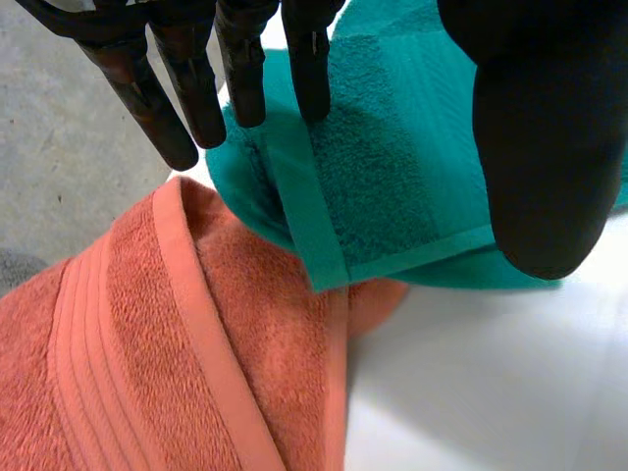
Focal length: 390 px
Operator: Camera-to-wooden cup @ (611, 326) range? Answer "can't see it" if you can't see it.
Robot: can't see it
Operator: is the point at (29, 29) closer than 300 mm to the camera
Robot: No
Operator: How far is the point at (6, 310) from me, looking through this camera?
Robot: About 187 mm
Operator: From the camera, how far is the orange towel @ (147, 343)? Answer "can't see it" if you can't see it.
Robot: About 163 mm
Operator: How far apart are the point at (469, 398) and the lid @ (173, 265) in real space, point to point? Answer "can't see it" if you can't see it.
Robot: can't see it
